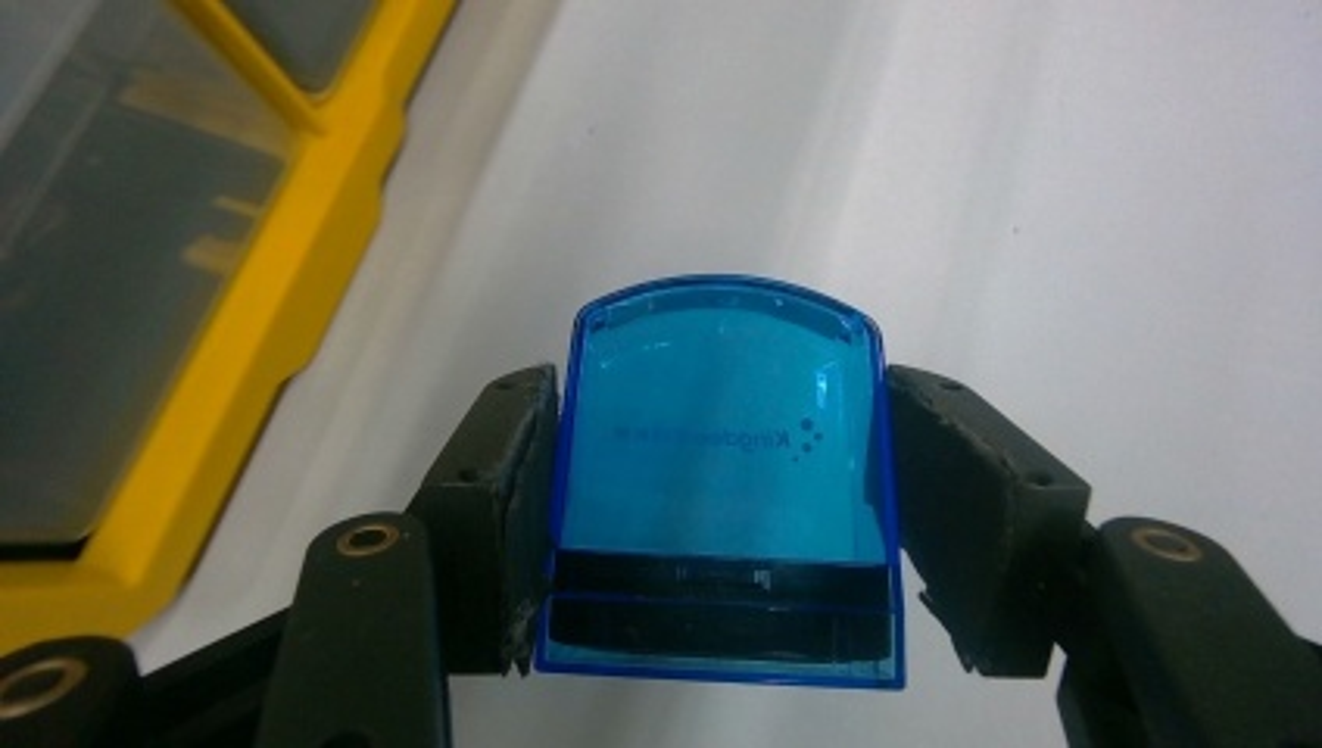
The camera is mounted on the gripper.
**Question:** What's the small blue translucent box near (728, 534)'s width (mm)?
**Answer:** About 42 mm

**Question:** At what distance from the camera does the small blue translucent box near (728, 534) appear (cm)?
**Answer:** About 8.2 cm

